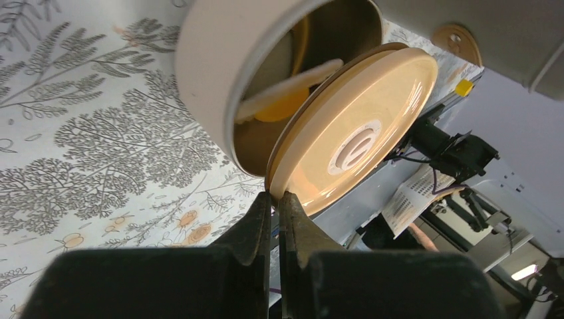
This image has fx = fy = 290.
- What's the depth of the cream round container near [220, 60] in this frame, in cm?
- 12.5 cm from the camera.
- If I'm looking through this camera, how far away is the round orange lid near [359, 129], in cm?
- Around 15.3 cm.
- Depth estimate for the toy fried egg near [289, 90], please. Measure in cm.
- I'd estimate 14.5 cm.
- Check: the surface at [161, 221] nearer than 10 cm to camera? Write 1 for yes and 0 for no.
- 0
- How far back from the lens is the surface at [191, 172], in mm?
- I'd estimate 233 mm.
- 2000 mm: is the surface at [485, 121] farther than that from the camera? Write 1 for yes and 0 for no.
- 0
